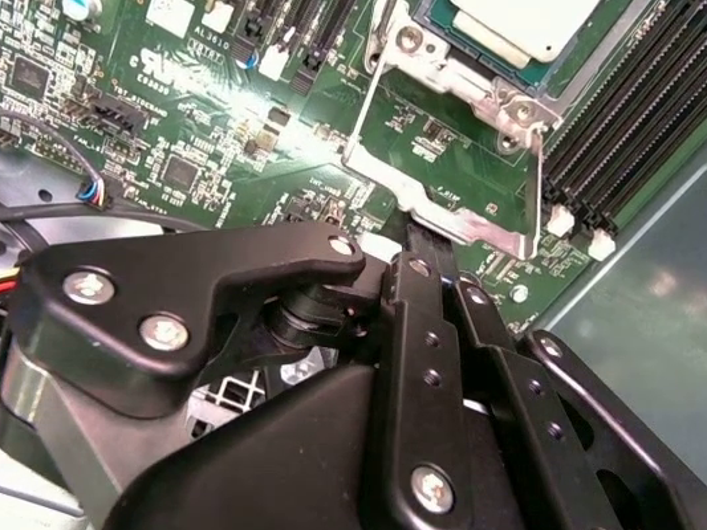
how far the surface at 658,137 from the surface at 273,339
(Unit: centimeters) Looks like 15.8 cm.
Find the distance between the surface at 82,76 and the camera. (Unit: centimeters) It's roughly 18.5 cm from the lens.
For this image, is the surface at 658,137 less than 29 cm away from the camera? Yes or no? Yes
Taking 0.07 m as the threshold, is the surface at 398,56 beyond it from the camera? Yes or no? Yes
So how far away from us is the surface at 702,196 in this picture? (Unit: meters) The depth is 0.179 m.
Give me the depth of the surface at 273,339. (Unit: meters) About 0.113 m.
